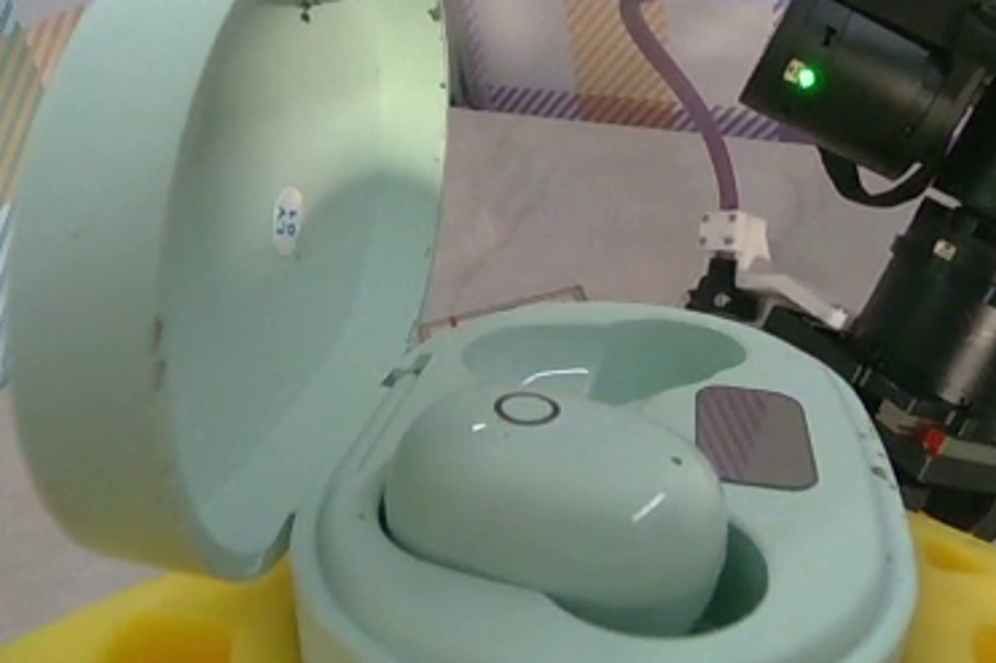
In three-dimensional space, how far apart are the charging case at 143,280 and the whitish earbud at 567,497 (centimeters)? 3.0
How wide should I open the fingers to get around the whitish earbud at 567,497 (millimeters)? 14
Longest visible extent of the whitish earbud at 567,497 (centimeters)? 2.4
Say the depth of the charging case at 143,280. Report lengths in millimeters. 65
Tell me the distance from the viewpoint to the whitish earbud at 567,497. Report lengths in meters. 0.070
